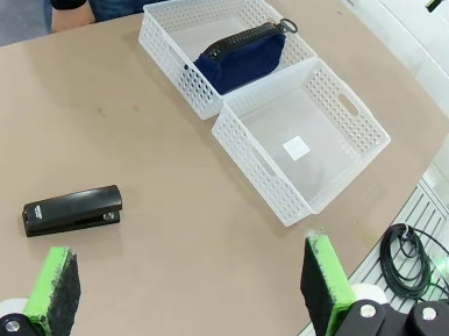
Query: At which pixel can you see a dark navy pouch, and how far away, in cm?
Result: (244, 56), 70.4 centimetres
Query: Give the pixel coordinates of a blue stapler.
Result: I can't tell, because I don't see any blue stapler.
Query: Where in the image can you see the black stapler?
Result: (72, 208)
